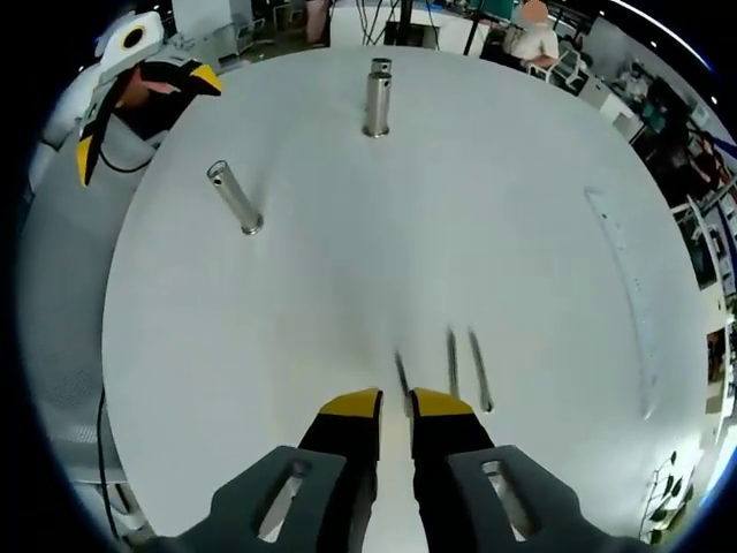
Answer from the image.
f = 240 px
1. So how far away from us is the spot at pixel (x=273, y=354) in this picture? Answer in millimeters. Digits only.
133
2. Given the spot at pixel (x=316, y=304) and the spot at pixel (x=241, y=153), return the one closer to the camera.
spot at pixel (x=316, y=304)
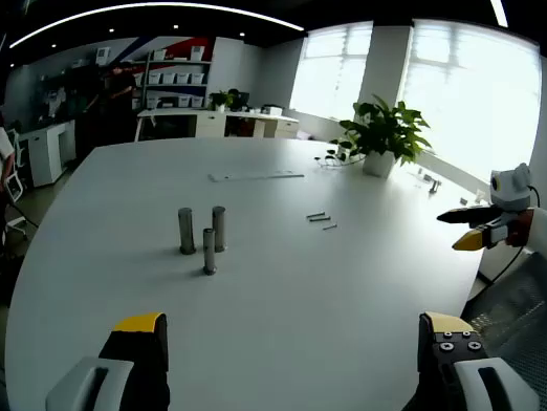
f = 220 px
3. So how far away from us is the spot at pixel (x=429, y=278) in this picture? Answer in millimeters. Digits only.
316
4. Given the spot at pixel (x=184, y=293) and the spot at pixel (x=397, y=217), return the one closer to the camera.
spot at pixel (x=184, y=293)
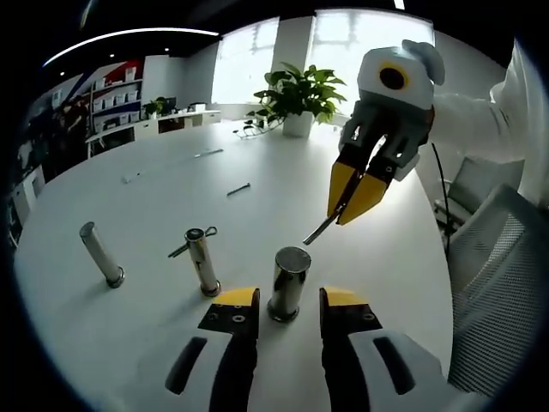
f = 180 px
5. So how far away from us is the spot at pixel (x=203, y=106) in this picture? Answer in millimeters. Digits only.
3010
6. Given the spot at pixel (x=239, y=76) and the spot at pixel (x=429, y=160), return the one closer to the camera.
spot at pixel (x=429, y=160)
